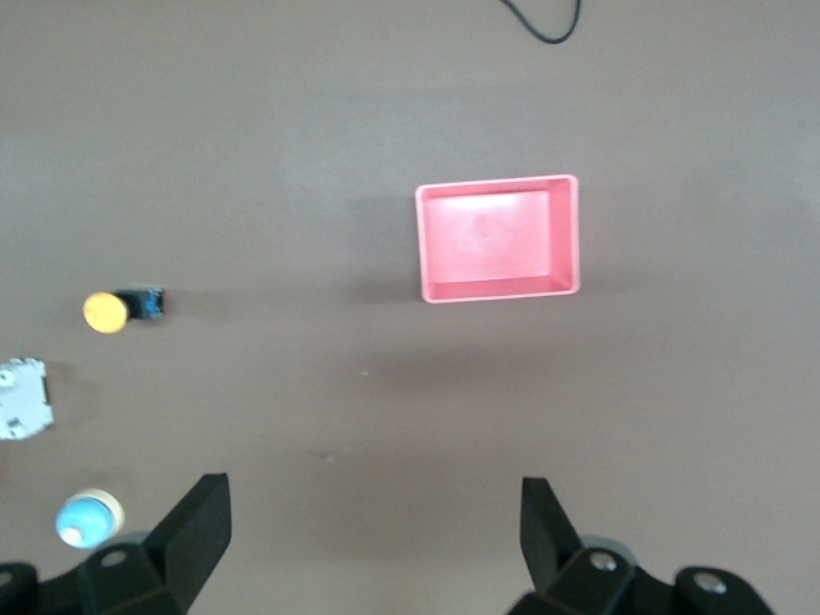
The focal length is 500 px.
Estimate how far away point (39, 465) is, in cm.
57.8
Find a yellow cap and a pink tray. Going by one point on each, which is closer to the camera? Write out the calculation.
Yellow cap: pixel (104, 308), depth ~ 46.6 cm
Pink tray: pixel (496, 240), depth ~ 51.9 cm
Compare the depths: 46.6 < 51.9
Closer to the camera: yellow cap
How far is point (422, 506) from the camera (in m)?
0.577
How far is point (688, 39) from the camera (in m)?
0.481
